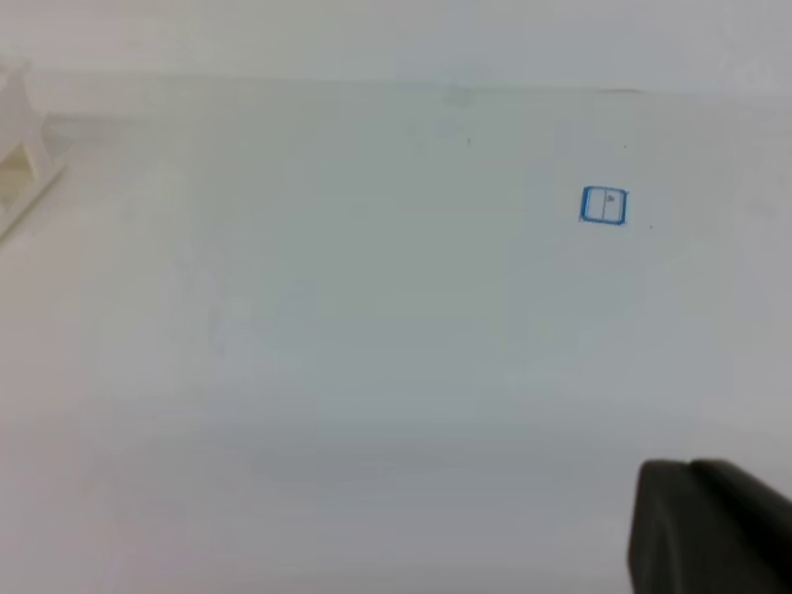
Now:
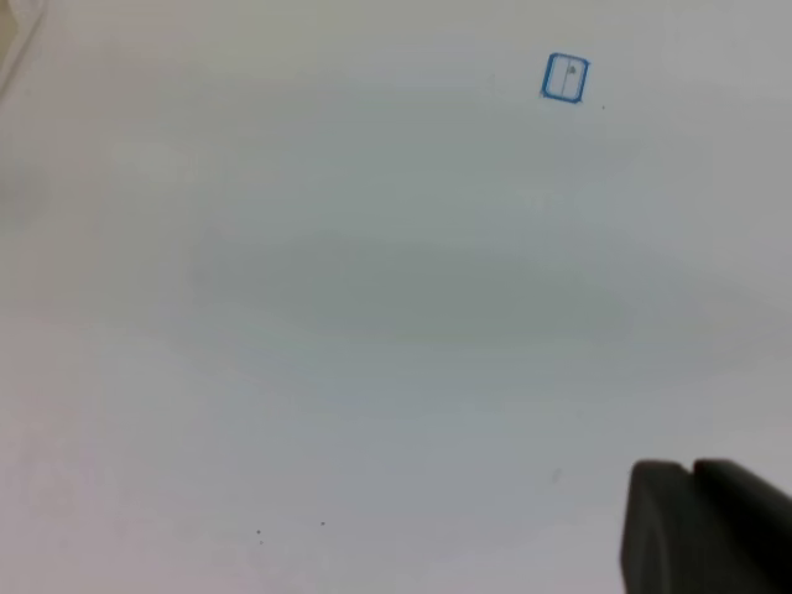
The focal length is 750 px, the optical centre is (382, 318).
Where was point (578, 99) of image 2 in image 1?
[622, 221]
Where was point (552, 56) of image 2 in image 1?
[587, 188]
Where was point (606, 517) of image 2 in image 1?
out of view
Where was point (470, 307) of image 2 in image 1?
[534, 421]
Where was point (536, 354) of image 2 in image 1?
[627, 474]
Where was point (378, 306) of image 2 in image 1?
[418, 422]
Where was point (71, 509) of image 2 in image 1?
out of view
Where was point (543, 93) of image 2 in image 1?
[582, 217]
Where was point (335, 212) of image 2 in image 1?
[363, 328]
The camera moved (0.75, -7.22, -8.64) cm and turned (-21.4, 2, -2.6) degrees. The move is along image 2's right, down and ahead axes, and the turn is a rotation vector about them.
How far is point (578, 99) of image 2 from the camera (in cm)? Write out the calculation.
In image 1: (622, 221)
Lens distortion: small
Corrected for the turn = (622, 221) rotated by (21.4, -2, 2.6) degrees = (633, -78)
Shift in y = -78 - 99 = -177 px
Pixels from centre = -78 - 318 = -396 px
Depth = (focal length * move down - pixels from centre * move ahead) / shift = (750 * (-7.22) - (-396) * (-8.64)) / (-177) = (-5415 - 3421.44) / (-177) = -8836.44 / (-177) = 49.9 cm
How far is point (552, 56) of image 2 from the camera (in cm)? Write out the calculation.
In image 1: (587, 188)
Lens distortion: small
Corrected for the turn = (587, 188) rotated by (21.4, -2, 2.6) degrees = (600, -123)
Shift in y = -123 - 56 = -179 px
Pixels from centre = -123 - 318 = -441 px
Depth = (focal length * move down - pixels from centre * move ahead) / shift = (750 * (-7.22) - (-441) * (-8.64)) / (-179) = (-5415 - 3810.24) / (-179) = -9225.24 / (-179) = 51.5 cm
